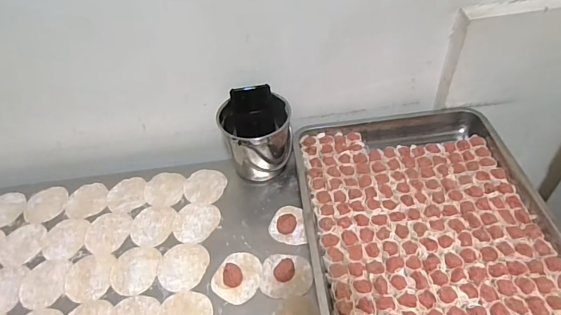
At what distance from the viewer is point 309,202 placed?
2.249 feet

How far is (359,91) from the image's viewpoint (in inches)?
31.81

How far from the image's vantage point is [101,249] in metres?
0.694

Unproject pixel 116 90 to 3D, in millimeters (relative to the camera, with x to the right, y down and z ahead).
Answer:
(-317, -129, 764)

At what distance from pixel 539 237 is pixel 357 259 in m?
0.285

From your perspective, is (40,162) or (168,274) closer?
(168,274)

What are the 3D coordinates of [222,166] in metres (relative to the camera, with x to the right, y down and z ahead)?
(-0.125, 0.019, 0.845)

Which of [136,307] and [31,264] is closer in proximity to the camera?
[136,307]

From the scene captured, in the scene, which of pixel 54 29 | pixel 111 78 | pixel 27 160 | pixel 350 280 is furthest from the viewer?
pixel 27 160

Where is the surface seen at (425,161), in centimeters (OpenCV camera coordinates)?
(27.4, 0.7, 74.7)

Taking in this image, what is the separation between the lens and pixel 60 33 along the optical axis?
26.85 inches

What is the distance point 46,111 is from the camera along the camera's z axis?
78.4 centimetres

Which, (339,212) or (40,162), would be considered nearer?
(339,212)

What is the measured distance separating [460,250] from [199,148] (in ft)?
1.764

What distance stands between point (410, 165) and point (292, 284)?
312 millimetres

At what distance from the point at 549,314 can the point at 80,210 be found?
2.583ft

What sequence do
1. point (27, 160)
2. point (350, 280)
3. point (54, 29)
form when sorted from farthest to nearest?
point (27, 160) → point (54, 29) → point (350, 280)

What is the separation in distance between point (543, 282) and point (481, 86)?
37.6 centimetres

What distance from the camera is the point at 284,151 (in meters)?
0.769

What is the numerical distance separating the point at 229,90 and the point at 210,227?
260 millimetres

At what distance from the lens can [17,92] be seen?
753mm

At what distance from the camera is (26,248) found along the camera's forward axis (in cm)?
70.7

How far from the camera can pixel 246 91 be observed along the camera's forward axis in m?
0.740
